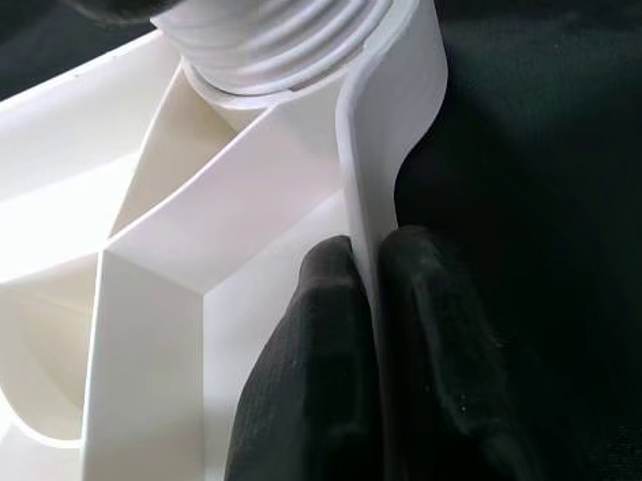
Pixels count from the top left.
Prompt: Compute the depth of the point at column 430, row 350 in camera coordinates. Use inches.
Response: 2.5 in

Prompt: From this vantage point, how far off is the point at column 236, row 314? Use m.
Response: 0.147 m

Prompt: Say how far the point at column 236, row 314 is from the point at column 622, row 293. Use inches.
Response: 3.6 in

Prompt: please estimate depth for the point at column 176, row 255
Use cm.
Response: 14.2 cm

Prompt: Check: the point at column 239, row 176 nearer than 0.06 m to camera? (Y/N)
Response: N

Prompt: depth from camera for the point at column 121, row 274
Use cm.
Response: 13.8 cm

